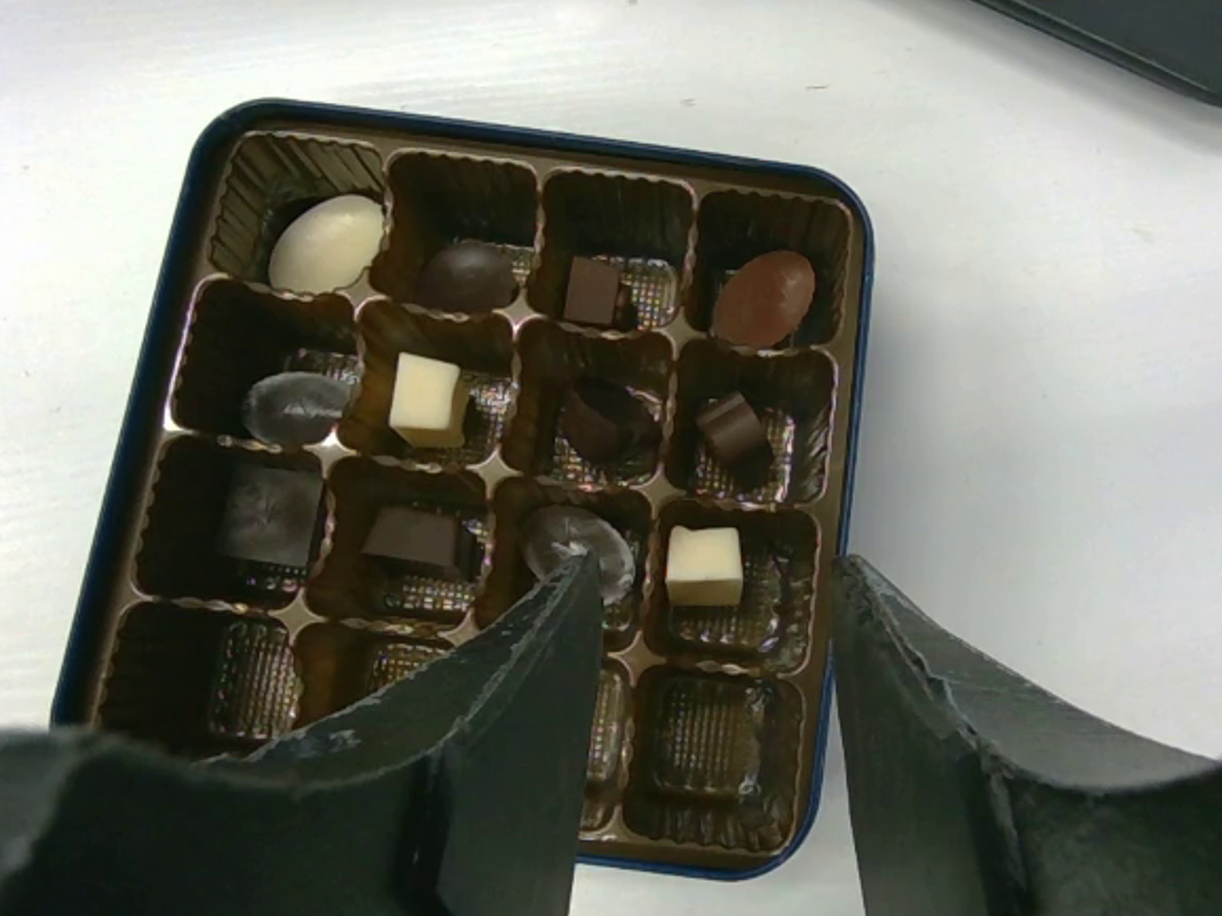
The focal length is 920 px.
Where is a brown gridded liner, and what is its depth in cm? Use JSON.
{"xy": [245, 644], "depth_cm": 26.5}
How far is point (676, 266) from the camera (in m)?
0.290
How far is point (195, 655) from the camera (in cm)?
25.2
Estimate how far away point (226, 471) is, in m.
0.254
